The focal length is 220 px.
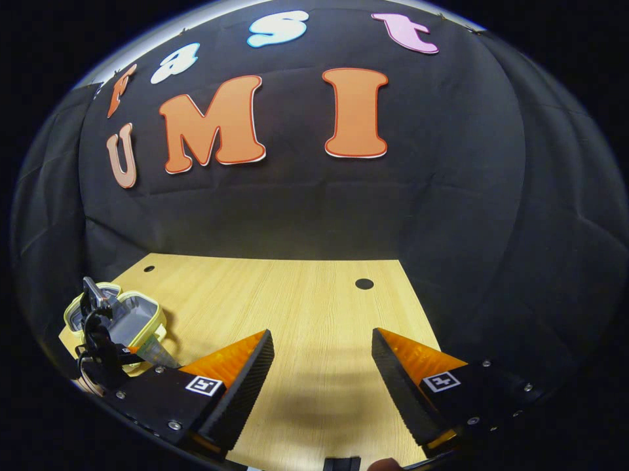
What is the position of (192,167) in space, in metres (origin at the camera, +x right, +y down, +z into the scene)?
(-0.372, -0.241, 0.540)

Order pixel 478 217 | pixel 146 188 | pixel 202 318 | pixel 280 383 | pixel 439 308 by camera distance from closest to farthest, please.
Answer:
pixel 280 383 → pixel 202 318 → pixel 478 217 → pixel 146 188 → pixel 439 308

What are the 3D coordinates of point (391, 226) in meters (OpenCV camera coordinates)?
(0.239, -0.032, 0.627)

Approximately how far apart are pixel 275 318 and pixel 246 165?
46.4cm

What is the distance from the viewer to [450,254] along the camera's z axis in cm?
63.9

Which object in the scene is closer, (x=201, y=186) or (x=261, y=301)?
(x=261, y=301)

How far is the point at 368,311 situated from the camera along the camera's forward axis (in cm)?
47.0

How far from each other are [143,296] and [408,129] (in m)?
0.875

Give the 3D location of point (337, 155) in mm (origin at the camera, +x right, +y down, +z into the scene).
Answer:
(60, -237, 513)

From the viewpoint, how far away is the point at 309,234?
66.3 centimetres

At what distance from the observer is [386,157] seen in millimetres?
506

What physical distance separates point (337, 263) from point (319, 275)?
92 mm

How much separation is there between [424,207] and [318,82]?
1.647 feet

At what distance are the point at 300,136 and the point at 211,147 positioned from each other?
0.843 ft

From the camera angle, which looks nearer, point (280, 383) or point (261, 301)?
point (280, 383)

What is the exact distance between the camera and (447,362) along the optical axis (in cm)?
8.0

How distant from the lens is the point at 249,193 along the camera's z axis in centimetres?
59.0

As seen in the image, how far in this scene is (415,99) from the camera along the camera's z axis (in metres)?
0.395

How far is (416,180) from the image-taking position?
535 millimetres

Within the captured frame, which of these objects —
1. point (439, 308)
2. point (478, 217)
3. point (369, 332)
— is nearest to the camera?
point (369, 332)

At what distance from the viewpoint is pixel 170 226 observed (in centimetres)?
68.0

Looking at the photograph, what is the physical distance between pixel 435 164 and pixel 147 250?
3.914 feet

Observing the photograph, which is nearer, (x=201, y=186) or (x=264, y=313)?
(x=264, y=313)
